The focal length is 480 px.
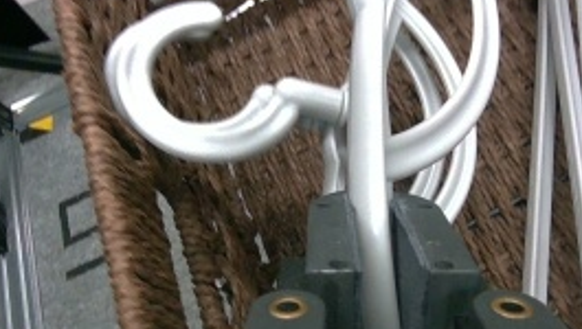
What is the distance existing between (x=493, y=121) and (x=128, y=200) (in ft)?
0.57

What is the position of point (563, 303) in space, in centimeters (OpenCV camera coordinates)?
(11.2, 5.7, 18.2)

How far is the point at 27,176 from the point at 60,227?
19.4 cm

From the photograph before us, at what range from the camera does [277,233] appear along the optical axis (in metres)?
0.23

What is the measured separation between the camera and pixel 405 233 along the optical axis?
0.08 metres

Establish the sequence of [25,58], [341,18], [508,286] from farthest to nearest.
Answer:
[25,58] > [341,18] > [508,286]

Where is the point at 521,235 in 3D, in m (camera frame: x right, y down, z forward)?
(0.101, 0.031, 0.198)

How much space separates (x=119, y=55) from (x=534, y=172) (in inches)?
6.88

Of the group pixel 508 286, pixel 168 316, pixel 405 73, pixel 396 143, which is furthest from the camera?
pixel 405 73

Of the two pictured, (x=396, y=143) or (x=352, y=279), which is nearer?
(x=352, y=279)

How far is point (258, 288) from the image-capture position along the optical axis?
0.20 m

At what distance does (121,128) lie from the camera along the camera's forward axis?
0.16 metres

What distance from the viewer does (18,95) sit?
4.501 ft

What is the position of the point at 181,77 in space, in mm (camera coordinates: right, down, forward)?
(-58, -46, 264)

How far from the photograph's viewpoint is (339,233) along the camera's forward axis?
0.08 m

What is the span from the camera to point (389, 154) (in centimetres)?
9.4

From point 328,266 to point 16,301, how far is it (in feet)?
3.85

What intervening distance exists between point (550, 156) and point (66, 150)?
122.9cm

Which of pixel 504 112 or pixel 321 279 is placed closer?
pixel 321 279

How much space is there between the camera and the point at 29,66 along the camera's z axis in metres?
1.24

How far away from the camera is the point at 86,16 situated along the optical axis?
0.591 feet

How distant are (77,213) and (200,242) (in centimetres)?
106.4

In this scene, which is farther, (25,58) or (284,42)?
(25,58)
